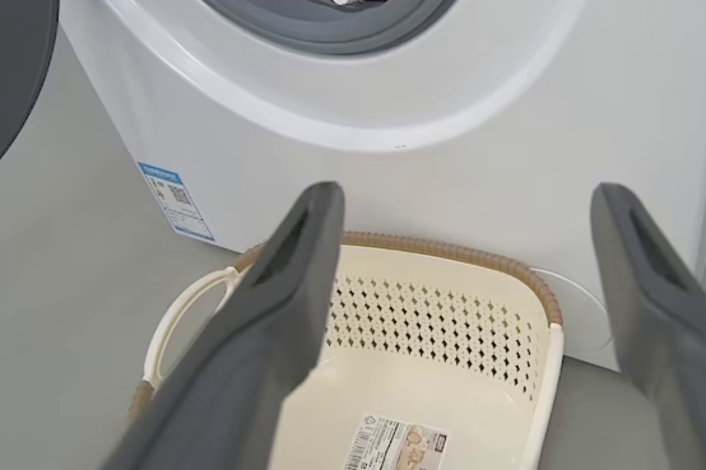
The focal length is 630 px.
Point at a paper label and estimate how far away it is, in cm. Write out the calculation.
Pixel: (399, 448)
Opposite edges: (352, 442), (440, 464)
Size in the image = sqrt((440 - 352)^2 + (464 - 442)^2) = 91 px
Actual size: about 8.4 cm
Depth = focal length * actual size / size in the image = 630 * 8.4 / 91 = 58.2 cm
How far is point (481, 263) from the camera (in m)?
0.507
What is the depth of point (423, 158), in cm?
48.6
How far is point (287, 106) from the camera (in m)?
0.527
